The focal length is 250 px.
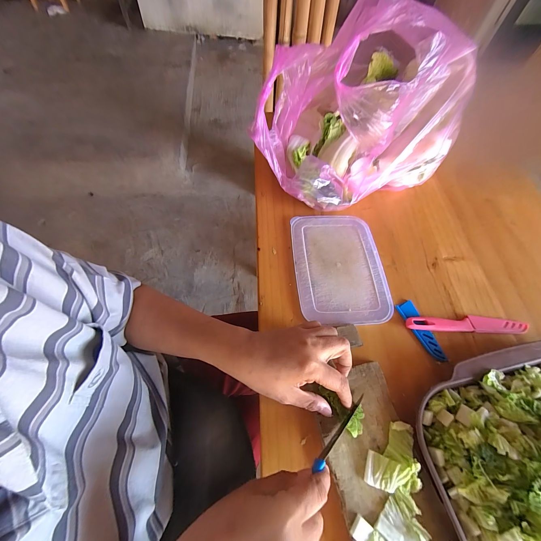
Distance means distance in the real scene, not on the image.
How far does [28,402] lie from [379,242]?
1.525ft

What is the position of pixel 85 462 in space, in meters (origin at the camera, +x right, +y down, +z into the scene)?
(-0.174, 0.180, 0.234)

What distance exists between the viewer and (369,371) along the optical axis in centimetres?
30.7

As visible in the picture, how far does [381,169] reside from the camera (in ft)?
1.374

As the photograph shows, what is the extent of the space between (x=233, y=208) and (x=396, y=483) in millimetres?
1360

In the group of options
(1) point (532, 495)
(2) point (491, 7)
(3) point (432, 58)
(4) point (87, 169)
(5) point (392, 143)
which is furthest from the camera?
(2) point (491, 7)

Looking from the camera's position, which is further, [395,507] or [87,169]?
[87,169]

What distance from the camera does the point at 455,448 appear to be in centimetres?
25.7

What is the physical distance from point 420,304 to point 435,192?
0.834 ft

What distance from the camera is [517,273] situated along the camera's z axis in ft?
1.326

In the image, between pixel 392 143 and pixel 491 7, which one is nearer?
pixel 392 143

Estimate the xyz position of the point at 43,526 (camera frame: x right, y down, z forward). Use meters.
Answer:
(-0.169, 0.190, 0.185)

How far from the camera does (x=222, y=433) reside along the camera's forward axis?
0.369 metres

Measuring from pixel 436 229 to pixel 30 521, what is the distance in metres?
0.593

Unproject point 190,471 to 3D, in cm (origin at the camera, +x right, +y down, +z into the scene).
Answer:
(-10.9, 27.2, 33.6)

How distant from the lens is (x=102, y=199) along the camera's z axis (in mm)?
1421

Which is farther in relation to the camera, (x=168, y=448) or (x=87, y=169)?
(x=87, y=169)

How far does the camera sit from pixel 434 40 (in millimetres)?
289

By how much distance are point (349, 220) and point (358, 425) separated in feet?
1.015

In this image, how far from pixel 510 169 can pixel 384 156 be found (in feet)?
1.061

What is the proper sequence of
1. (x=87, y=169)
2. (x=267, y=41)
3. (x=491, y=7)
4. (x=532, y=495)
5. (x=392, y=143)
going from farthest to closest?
(x=491, y=7)
(x=87, y=169)
(x=267, y=41)
(x=392, y=143)
(x=532, y=495)

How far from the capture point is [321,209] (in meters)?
0.434

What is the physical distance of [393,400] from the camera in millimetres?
306
